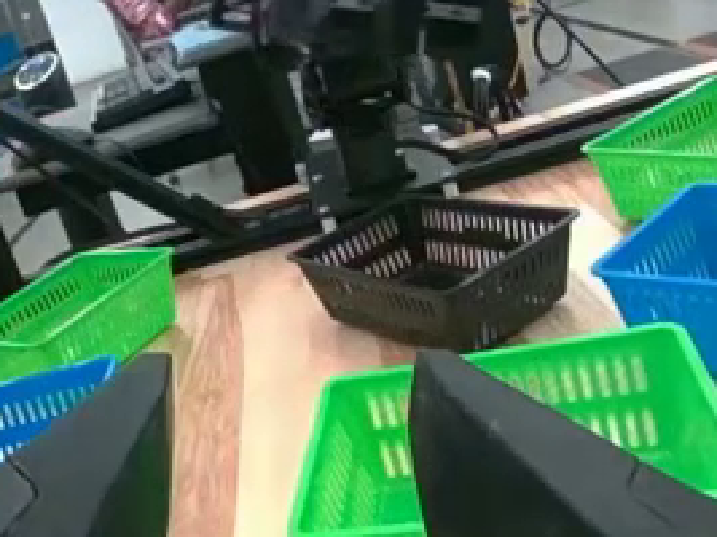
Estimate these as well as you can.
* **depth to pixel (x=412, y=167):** 0.74 m
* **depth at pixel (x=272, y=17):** 0.58 m
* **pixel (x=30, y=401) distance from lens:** 0.51 m
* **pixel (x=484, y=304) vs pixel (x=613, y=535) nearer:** Pixel (x=613, y=535)
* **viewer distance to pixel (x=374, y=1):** 0.57 m
